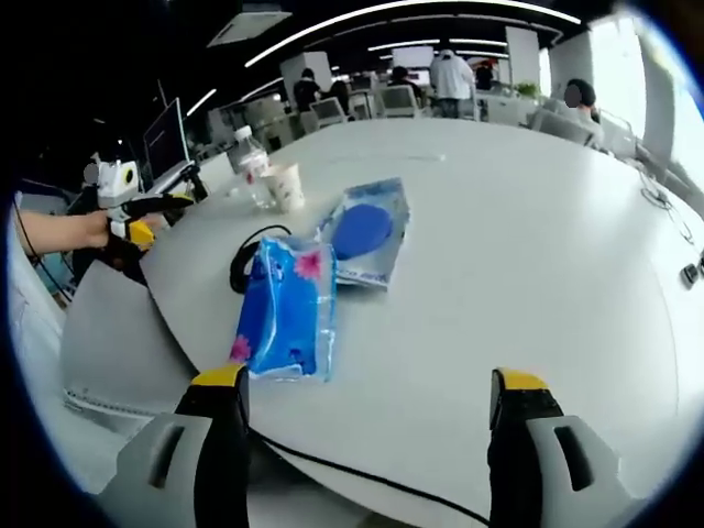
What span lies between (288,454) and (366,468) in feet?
0.205

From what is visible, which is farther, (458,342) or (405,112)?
(405,112)

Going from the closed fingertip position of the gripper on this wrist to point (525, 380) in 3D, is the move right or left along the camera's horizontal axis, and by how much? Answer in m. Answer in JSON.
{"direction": "right", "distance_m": 0.057}

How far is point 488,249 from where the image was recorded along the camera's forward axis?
0.831 ft

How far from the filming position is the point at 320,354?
0.184 m

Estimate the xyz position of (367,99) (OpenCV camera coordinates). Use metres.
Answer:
(0.028, -2.718, 3.043)

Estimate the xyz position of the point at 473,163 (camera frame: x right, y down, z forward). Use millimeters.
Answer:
(238, -233, 442)

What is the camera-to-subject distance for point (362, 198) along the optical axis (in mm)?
367

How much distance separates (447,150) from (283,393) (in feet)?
2.007

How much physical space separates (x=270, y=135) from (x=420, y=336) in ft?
16.985

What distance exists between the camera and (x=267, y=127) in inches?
153.46

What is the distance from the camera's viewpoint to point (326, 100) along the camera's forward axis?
249.5 centimetres

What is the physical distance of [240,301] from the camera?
26.5 cm

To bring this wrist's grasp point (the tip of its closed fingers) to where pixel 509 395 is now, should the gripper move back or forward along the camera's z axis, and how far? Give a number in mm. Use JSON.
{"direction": "back", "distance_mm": 60}

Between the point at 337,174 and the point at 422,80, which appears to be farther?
the point at 422,80

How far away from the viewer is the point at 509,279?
21.6 cm

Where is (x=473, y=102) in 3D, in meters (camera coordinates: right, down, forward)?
(1.318, -2.033, 2.104)

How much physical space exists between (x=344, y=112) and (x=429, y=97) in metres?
1.185

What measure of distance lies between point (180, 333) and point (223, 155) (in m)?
2.174

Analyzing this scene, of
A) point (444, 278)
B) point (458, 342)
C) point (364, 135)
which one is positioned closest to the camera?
point (458, 342)

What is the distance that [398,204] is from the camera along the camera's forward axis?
12.95 inches

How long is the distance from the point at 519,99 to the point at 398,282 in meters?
3.303

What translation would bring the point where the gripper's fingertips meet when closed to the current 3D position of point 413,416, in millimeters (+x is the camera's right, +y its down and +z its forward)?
(24, 55, 19)

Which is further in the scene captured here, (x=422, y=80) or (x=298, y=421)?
(x=422, y=80)

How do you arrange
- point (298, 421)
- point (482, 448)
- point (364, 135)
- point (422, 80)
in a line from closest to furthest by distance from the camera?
point (482, 448) → point (298, 421) → point (364, 135) → point (422, 80)

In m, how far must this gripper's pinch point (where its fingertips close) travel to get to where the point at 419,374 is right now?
0.061

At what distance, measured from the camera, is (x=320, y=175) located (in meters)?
0.521
